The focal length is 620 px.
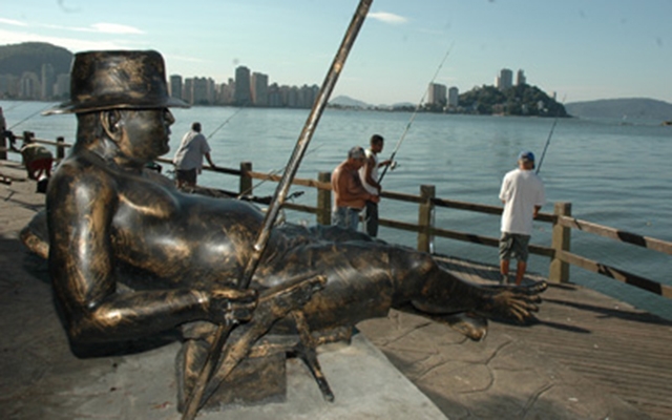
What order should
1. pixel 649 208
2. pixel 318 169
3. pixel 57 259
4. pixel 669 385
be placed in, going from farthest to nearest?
1. pixel 318 169
2. pixel 649 208
3. pixel 669 385
4. pixel 57 259

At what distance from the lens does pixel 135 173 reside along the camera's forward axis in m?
2.58

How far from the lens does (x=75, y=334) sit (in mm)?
2213

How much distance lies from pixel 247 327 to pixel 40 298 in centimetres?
344

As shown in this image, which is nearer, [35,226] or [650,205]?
[35,226]

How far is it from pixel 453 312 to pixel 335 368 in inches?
28.7

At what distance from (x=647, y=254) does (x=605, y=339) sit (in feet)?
46.4

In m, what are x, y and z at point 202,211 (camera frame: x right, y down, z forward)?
(-0.55, 0.01, 2.56)

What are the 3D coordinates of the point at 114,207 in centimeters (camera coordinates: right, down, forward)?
(-83, -1, 235)

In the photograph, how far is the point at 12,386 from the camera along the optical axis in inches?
134

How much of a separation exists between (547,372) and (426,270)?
1959 millimetres

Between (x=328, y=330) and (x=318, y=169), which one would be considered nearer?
(x=328, y=330)

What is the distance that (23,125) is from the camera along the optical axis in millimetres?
76000

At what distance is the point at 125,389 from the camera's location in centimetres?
307

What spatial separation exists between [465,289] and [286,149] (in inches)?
1833

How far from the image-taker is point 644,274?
53.8 feet

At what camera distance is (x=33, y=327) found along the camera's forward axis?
4566mm

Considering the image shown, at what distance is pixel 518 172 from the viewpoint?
7.55 metres

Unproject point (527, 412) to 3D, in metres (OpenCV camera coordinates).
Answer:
(1.09, 1.15, 3.56)

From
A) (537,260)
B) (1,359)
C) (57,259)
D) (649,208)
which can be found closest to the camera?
(57,259)

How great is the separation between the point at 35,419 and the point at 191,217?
128cm

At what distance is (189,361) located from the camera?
2729 millimetres
